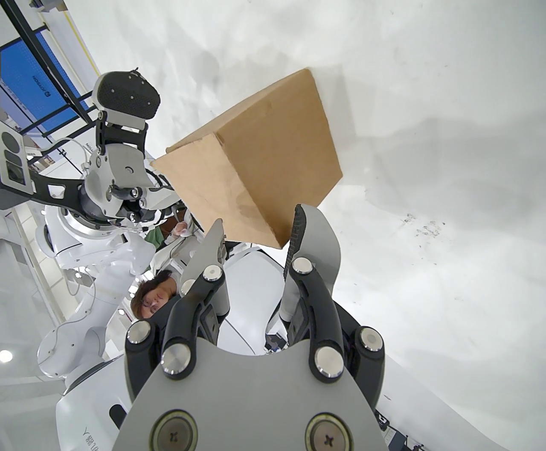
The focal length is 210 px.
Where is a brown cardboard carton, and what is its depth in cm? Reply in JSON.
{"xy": [266, 157], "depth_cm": 10.9}
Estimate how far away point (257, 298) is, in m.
0.502
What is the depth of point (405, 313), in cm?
22.1
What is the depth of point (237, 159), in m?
0.099
